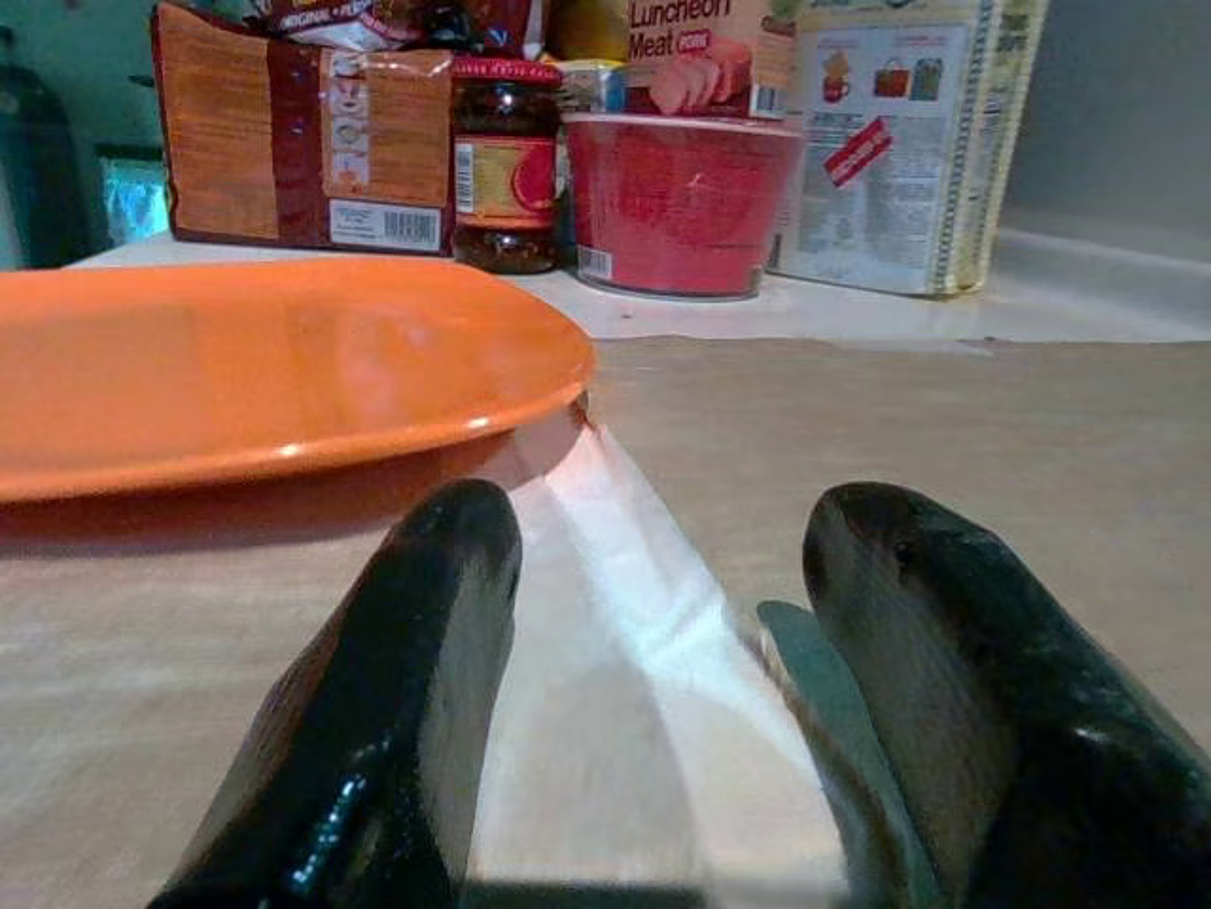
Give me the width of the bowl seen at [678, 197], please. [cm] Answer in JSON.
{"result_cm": 10.3}
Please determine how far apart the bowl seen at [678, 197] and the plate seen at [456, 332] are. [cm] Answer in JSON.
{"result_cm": 15.8}
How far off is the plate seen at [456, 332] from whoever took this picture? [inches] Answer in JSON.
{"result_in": 9.9}
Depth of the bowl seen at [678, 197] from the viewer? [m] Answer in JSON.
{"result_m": 0.360}
